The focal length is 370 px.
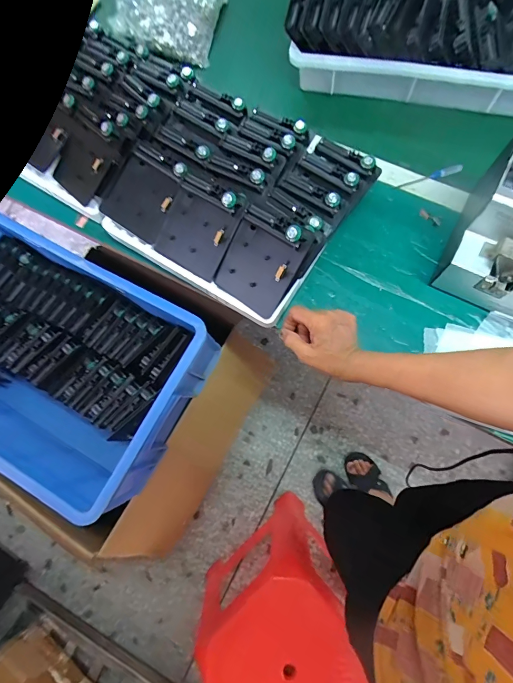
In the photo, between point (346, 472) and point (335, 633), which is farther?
point (346, 472)

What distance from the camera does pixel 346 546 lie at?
3.528 ft

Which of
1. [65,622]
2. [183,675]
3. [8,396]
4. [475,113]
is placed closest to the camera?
[475,113]

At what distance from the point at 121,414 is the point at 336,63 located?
0.695m

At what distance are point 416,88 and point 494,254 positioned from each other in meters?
0.337

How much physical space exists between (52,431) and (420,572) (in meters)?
0.740

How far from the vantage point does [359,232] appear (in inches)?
23.20

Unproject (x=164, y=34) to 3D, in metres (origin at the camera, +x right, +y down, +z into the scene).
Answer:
(-0.170, -0.567, 0.680)

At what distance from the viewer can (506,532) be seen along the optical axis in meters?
0.294

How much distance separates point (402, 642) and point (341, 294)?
17.23 inches

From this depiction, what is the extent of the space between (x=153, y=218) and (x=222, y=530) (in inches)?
38.97

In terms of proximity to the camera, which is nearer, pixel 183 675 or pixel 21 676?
pixel 21 676

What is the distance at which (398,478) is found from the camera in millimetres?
1173

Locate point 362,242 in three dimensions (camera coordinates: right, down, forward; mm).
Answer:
(167, -158, 587)

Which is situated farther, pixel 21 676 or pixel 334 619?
pixel 21 676

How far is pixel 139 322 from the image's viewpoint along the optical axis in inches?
27.94

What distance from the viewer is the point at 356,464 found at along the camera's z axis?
1177mm

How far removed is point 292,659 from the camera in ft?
2.362

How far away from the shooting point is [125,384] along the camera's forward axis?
68.6 cm

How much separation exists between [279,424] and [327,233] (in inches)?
32.78

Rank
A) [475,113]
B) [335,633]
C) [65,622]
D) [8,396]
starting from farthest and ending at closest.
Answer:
[65,622]
[8,396]
[335,633]
[475,113]

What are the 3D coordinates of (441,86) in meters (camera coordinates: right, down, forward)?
(0.304, -0.420, 0.600)

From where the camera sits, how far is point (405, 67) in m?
0.576
